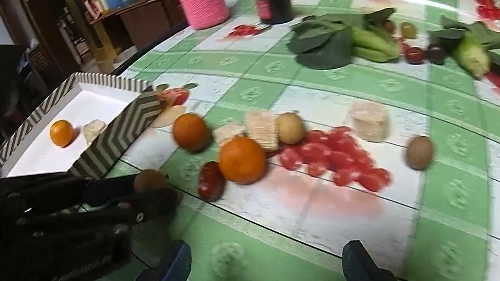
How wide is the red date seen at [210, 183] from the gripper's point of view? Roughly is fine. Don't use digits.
eighteen millimetres

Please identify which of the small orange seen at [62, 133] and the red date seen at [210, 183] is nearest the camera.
the red date

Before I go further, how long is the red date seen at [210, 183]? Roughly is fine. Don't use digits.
twenty-seven millimetres

